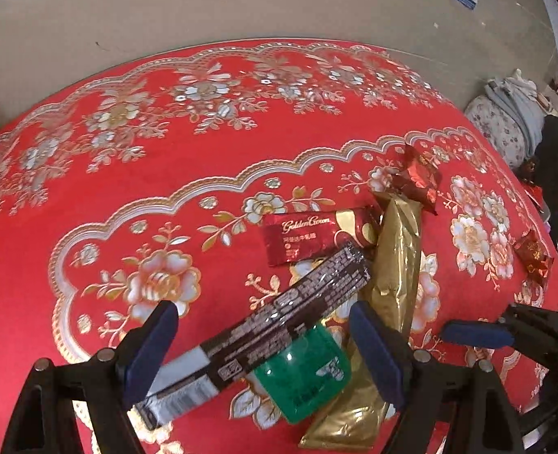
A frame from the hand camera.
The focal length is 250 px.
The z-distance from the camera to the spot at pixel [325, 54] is 355 mm.
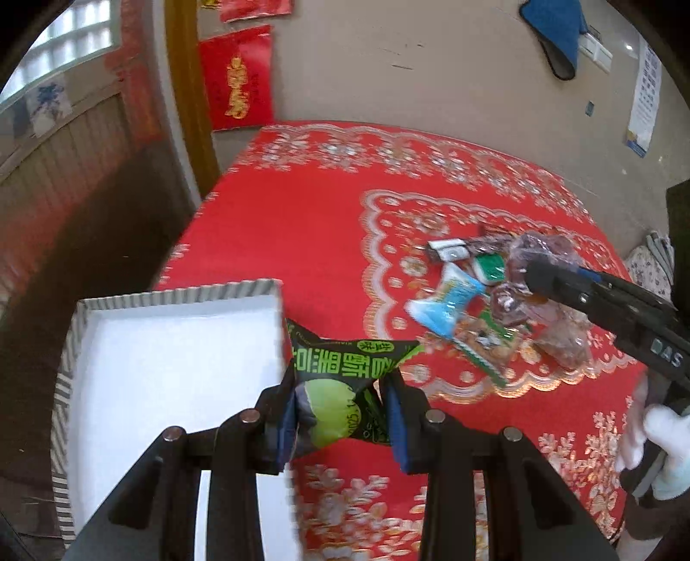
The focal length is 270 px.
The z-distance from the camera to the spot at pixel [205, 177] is 586 mm.
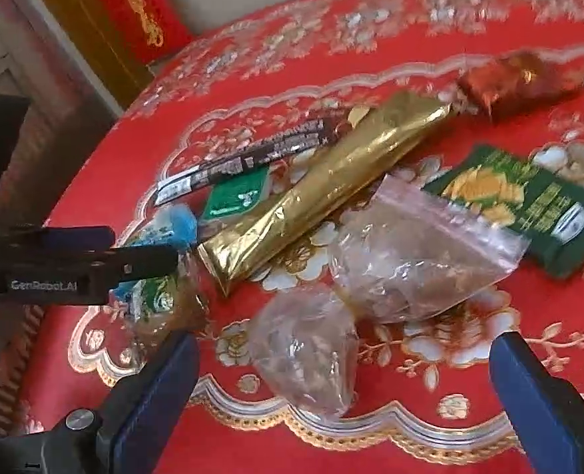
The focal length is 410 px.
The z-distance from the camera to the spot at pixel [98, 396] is 238 mm.
